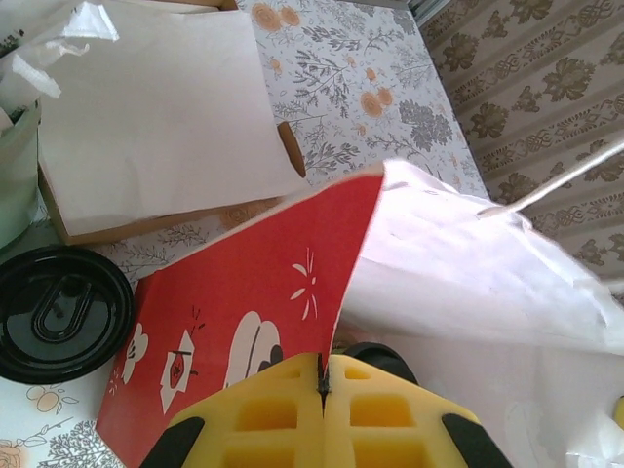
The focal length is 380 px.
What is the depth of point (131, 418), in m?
0.22
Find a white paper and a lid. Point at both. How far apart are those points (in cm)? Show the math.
White paper: pixel (159, 129), depth ≈ 30.4 cm
Lid: pixel (65, 296), depth ≈ 26.5 cm
Gap across the image ≈ 13.8 cm
Depth gap = 30.4 − 26.5 = 3.9 cm
Total distance = √(gap across the image² + depth gap²) = √(13.8² + 3.9²) = 14.3 cm
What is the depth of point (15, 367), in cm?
23.9
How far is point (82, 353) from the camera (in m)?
0.26
